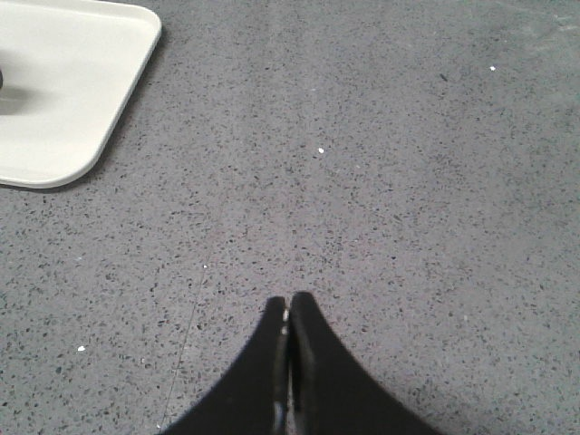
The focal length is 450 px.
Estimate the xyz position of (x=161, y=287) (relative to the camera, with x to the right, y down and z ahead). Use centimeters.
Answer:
(-7.6, 4.9, 27.2)

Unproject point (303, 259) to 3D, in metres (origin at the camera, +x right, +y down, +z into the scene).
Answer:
(0.010, 0.034, 0.290)

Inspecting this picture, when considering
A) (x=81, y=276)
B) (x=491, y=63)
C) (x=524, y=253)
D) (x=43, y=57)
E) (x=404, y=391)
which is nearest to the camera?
(x=404, y=391)

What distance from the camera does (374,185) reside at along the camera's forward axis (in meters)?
0.331

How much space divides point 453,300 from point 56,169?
28.3 centimetres

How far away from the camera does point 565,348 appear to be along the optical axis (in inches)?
10.44

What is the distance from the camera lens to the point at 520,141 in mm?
369

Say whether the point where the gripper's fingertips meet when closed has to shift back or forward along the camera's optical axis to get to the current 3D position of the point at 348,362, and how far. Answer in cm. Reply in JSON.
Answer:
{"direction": "back", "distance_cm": 3.6}

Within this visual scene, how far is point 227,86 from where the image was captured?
1.273 feet

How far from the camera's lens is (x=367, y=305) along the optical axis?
273mm

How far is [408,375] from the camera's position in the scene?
250 millimetres

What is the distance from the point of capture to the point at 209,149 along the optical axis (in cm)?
34.2

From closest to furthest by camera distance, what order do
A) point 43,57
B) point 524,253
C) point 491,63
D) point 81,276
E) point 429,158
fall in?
point 81,276, point 524,253, point 429,158, point 43,57, point 491,63

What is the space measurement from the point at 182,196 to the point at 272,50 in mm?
188

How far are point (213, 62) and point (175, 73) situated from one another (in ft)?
0.122

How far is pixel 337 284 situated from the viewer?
0.280 meters

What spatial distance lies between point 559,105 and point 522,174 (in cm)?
10.4

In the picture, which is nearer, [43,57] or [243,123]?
[243,123]

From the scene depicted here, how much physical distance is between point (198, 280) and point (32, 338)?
0.309ft

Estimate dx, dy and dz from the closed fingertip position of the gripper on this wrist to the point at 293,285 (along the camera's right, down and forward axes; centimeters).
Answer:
(0.1, 1.7, 16.2)

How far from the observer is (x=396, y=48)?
43.9 centimetres

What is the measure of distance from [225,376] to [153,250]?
222 mm

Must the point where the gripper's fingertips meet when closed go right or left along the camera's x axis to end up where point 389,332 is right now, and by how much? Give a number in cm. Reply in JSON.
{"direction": "right", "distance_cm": 5.7}

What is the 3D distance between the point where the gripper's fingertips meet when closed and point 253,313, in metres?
0.154

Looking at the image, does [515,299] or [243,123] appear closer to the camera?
[515,299]

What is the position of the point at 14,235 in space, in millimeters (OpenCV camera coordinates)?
(-174, 18, 287)

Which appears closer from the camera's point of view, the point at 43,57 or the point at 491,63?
the point at 43,57
